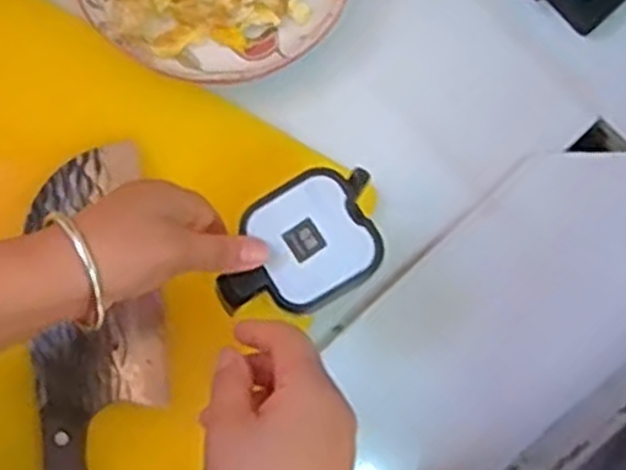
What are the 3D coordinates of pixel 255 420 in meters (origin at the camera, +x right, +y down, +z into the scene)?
(-0.027, 0.083, 0.387)

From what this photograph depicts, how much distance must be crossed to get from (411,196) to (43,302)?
0.936ft

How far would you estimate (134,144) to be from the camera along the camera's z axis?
22.65 inches

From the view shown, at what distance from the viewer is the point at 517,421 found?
0.55 m

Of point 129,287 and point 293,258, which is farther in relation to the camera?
point 293,258

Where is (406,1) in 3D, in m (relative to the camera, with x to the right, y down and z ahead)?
(0.071, -0.182, 0.635)

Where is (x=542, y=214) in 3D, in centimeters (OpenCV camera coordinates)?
(16.1, -1.7, 60.3)

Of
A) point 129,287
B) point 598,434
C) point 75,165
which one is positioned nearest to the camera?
point 129,287

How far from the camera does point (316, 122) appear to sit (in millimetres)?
605

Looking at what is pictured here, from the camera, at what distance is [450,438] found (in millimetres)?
556

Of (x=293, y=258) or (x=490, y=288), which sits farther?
(x=490, y=288)

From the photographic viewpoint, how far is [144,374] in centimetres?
55.3

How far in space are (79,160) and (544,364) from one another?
0.34 meters

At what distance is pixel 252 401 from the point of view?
0.40 metres

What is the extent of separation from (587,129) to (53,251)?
0.41 m

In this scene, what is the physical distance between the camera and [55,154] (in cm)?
57.4

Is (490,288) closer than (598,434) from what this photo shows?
No

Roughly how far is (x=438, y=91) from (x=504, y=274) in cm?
14.4

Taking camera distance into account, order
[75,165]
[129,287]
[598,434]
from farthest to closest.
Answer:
[75,165], [598,434], [129,287]

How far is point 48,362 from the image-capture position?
0.54 metres

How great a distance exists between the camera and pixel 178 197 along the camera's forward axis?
483 millimetres

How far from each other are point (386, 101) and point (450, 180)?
0.244 feet

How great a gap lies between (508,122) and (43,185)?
0.34 metres
